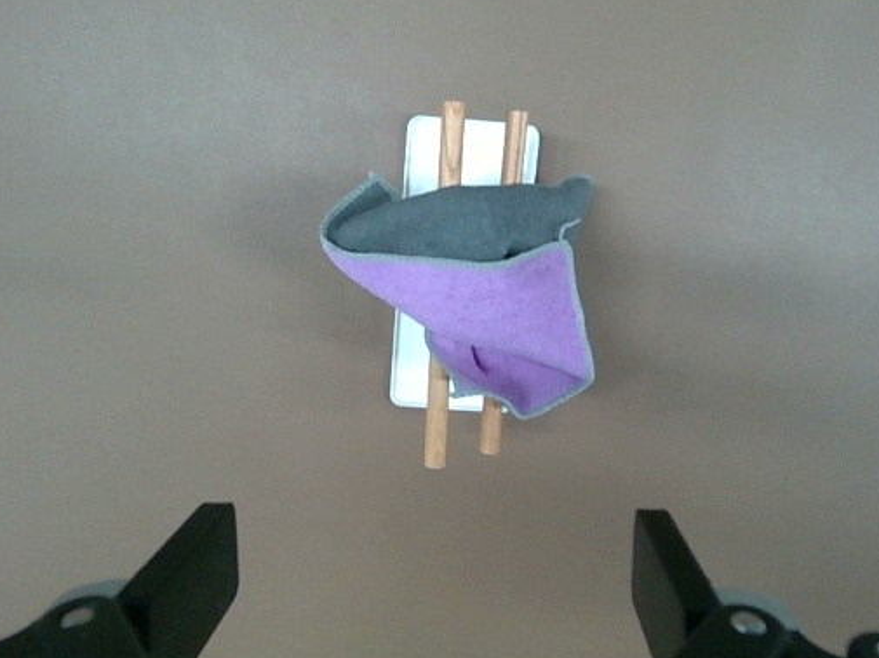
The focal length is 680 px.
Looking through the gripper camera, what's the vertical distance between the gripper's aim line and the cloth @ 476,260?
Answer: Up: 6.0 cm
Along the line the hand is pointing, how far ahead of the fingertips does the cloth @ 476,260 lie?
Answer: 24.8 cm
Please report the left/right offset of the cloth @ 476,260 from the gripper.
Answer: Right: 0.8 cm
